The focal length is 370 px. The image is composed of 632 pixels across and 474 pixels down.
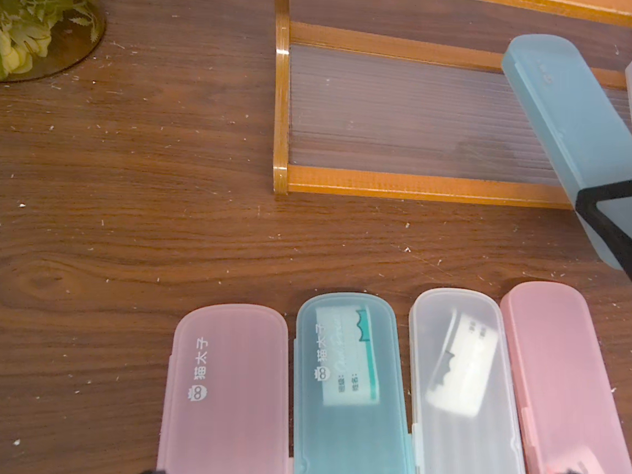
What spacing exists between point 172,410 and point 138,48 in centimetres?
32.6

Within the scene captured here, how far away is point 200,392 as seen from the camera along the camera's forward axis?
0.793 ft

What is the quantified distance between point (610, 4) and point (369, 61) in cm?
22.9

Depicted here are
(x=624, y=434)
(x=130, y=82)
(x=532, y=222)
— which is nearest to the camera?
(x=624, y=434)

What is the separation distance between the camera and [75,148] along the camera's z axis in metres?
0.345

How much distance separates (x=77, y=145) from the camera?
0.347 meters

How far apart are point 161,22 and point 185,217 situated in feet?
0.717

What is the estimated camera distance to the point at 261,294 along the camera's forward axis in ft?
0.965

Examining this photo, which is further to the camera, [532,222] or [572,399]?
[532,222]

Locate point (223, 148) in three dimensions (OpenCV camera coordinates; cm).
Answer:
(-7.8, -7.1, 35.6)

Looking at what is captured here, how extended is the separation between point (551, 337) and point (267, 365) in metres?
0.221

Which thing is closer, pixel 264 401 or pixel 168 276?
pixel 264 401

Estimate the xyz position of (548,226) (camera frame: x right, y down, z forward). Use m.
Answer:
(0.233, -0.009, 0.341)

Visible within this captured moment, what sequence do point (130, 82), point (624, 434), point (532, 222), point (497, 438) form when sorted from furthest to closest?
1. point (130, 82)
2. point (532, 222)
3. point (624, 434)
4. point (497, 438)

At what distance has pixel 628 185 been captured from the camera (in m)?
0.206

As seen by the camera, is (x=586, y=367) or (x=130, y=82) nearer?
(x=586, y=367)

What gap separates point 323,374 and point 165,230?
164mm

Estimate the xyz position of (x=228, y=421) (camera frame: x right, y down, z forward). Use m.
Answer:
(-0.052, 0.108, 0.234)

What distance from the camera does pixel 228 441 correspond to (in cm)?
22.9

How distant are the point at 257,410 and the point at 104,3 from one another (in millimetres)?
409

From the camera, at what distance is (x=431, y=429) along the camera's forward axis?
0.780 feet

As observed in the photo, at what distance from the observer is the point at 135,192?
329 mm

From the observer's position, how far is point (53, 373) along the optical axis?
0.262 metres
